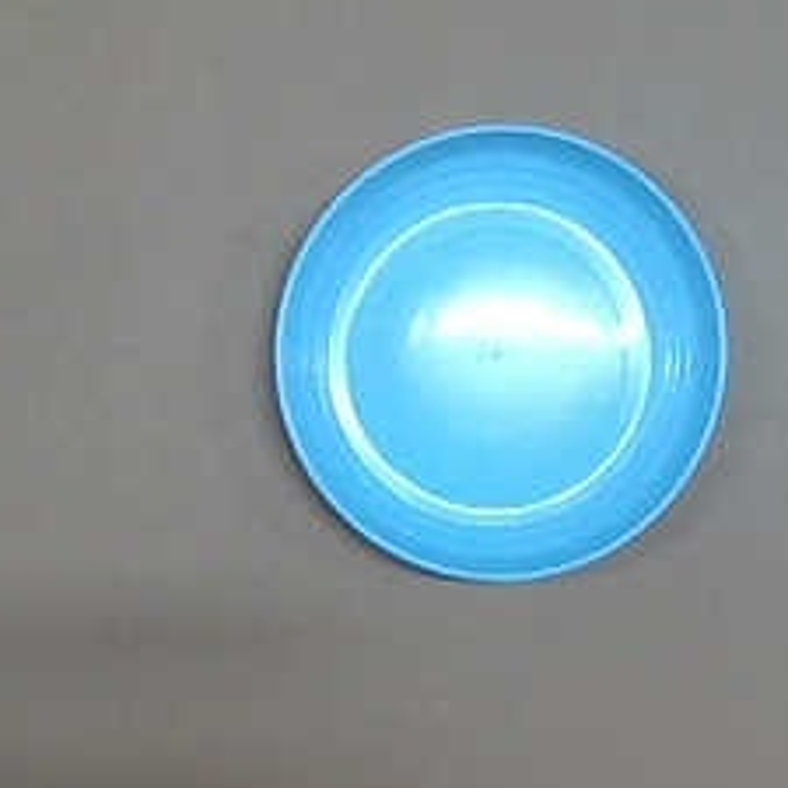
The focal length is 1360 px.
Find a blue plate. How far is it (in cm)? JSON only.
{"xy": [499, 358], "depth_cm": 61.2}
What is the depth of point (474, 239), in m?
0.605
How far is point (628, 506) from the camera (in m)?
0.608
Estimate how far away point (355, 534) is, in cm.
62.6
